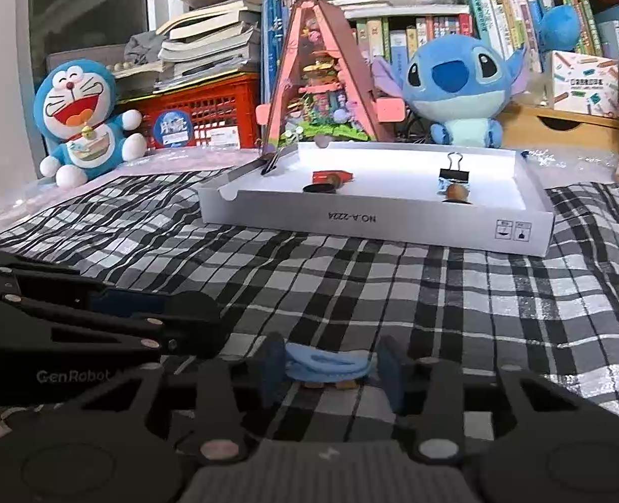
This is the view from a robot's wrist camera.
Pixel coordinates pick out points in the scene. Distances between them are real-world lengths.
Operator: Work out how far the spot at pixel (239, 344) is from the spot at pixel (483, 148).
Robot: Approximately 14.7 in.
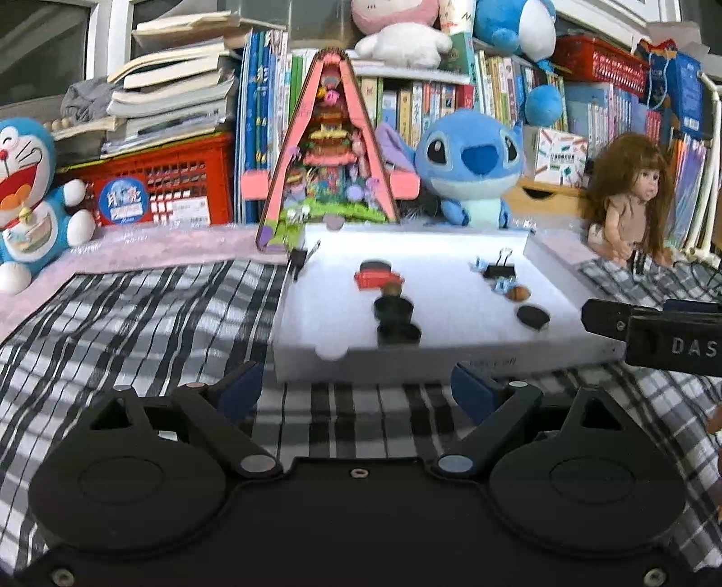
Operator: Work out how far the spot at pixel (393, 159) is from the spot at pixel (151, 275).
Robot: Approximately 12.9 in.
